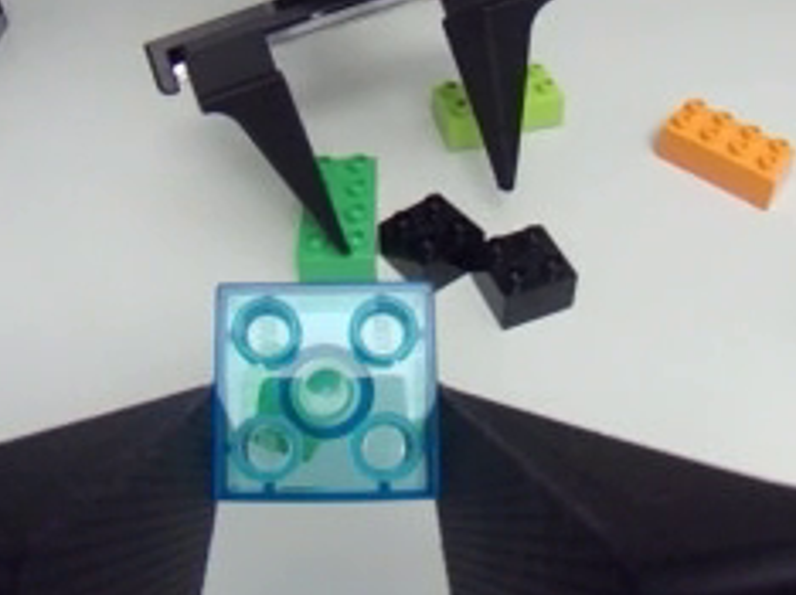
Query: What would you say the width of the translucent blue brick @ (324, 345) is, in centimeters? Answer in JSON.
Result: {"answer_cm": 3.0}
Query: Who is nearer to the camera, the orange brick @ (712, 144) or the translucent blue brick @ (324, 345)? Answer in JSON.
Result: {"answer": "translucent blue brick"}
